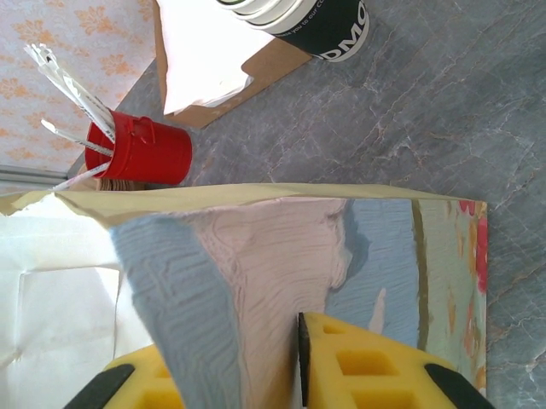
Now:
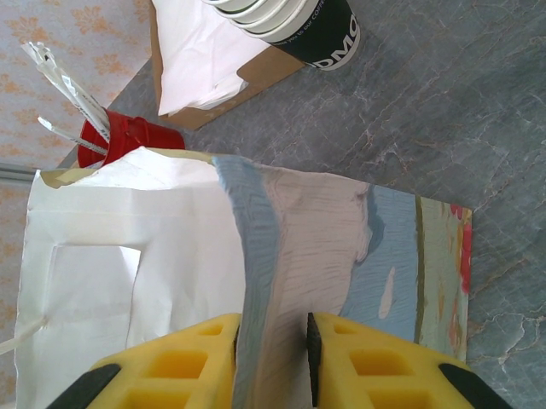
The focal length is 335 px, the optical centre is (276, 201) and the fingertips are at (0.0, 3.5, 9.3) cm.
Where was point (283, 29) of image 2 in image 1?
[286, 19]
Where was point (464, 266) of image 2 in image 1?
[480, 264]
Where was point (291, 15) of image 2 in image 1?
[294, 4]
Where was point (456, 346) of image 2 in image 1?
[474, 351]
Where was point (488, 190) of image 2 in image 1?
[511, 184]
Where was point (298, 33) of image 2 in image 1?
[302, 23]
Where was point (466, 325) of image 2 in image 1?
[485, 326]
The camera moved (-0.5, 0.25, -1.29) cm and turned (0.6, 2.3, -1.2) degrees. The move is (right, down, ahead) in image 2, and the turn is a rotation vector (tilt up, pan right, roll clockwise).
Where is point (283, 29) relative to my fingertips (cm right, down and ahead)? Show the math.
Match in image 1: (286, 19)
Lens distortion: small
With the camera's turn undone = (286, 19) rotated by (-0.6, -2.3, 1.2) degrees = (276, 24)
Disparity in x = 276 − 283 = -7 px, too small to triangulate
Depth by eye ≈ 27.2 cm
Right of the camera ≈ 0.6 cm
Down from the camera ≈ -14.2 cm
Offset = (right, down, depth) − fingertips = (0.6, -14.2, 27.2) − (0.0, 3.5, 9.3) = (0.6, -17.7, 17.9) cm
If I closed now, would that point be between the fingertips? no
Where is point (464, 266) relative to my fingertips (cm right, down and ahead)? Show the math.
Match in image 1: (480, 264)
Lens distortion: small
With the camera's turn undone = (480, 264) rotated by (-0.6, -2.3, 1.2) degrees = (461, 270)
Disparity in y = 270 − 266 = 4 px, too small to triangulate
Depth by eye ≈ 25.9 cm
Right of the camera ≈ 14.7 cm
Down from the camera ≈ 5.1 cm
Offset = (right, down, depth) − fingertips = (14.7, 5.1, 25.9) − (0.0, 3.5, 9.3) = (14.7, 1.6, 16.6) cm
If I closed now, would that point be between the fingertips? no
